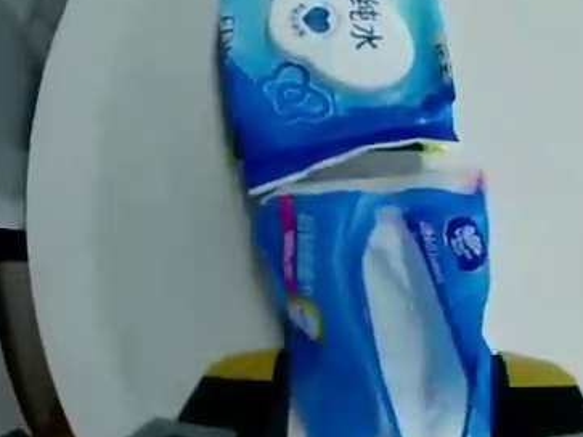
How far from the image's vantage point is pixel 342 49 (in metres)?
0.139

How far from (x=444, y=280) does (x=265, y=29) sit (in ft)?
0.437

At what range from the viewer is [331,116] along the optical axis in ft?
0.460

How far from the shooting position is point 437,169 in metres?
0.166

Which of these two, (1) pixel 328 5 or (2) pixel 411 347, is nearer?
(2) pixel 411 347

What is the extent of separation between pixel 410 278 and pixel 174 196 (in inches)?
4.98

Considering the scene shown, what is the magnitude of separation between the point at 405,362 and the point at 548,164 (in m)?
0.156

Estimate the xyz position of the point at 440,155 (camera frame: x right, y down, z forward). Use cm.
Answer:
(7.9, -3.4, 16.7)

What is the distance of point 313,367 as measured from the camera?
114mm

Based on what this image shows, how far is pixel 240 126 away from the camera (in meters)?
0.141

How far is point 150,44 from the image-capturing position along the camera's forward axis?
0.612 feet

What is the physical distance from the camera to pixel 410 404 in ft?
0.330

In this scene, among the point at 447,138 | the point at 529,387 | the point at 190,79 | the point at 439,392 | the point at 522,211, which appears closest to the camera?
the point at 529,387

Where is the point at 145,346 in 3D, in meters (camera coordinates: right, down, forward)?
(-0.085, 0.069, 0.168)

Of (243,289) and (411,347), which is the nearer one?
(411,347)

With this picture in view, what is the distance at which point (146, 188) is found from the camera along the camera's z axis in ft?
0.577

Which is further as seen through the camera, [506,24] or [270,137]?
[506,24]

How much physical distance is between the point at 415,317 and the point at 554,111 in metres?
0.176

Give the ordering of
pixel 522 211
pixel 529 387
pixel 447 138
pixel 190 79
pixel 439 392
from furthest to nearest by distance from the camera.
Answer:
pixel 190 79 > pixel 522 211 > pixel 447 138 > pixel 439 392 > pixel 529 387

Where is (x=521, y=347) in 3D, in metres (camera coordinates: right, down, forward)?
(0.126, 0.079, 0.152)

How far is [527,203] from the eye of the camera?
0.160 meters

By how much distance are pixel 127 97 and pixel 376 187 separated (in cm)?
16.2

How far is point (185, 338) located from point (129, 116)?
127 mm
